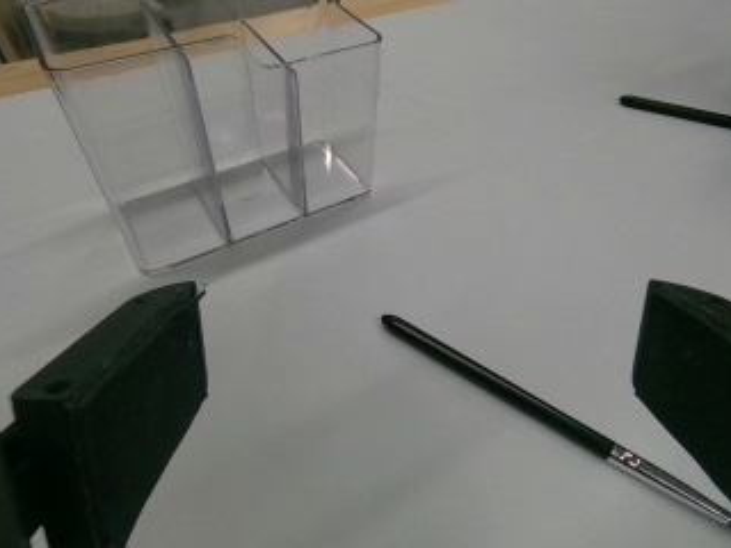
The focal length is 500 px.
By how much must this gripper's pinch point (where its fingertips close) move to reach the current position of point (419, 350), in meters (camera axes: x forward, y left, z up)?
(0.097, -0.012, -0.025)

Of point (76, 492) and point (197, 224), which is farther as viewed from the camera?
point (197, 224)

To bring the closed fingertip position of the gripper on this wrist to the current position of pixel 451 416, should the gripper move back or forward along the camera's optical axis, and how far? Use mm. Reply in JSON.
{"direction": "forward", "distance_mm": 78}

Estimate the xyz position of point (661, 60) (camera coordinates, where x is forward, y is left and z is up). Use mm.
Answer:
(397, -240, 173)

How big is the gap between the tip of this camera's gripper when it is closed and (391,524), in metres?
0.093

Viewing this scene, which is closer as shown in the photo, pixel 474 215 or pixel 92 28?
pixel 92 28

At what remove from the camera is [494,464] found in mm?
180

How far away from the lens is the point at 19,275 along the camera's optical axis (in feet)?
0.754

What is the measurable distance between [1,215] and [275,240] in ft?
0.470

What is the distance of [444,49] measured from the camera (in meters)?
0.395

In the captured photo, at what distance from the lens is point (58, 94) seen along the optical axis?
16.1 cm

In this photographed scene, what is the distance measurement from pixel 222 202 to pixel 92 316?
0.247 feet

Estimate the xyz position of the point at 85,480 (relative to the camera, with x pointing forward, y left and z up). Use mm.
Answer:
(60, 34, -25)

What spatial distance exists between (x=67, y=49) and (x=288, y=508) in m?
0.191

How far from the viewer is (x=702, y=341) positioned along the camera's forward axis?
3.06 inches

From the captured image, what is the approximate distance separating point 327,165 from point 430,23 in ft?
0.833

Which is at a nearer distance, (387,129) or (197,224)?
(197,224)

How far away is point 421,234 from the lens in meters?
0.257

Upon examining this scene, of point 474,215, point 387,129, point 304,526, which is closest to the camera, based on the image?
point 304,526

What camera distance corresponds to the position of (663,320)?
3.41 inches

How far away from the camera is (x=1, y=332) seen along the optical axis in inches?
8.25

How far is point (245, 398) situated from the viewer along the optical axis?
19.4 centimetres

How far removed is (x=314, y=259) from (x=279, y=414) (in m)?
0.081

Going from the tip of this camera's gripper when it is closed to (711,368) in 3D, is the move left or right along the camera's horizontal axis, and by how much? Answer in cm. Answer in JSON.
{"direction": "right", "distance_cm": 4.4}

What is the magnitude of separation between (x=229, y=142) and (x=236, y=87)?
2.4cm

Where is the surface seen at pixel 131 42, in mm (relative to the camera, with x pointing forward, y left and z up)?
(208, 99, 98)

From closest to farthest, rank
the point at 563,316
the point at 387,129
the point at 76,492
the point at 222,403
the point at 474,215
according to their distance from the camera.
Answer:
the point at 76,492 → the point at 222,403 → the point at 563,316 → the point at 474,215 → the point at 387,129
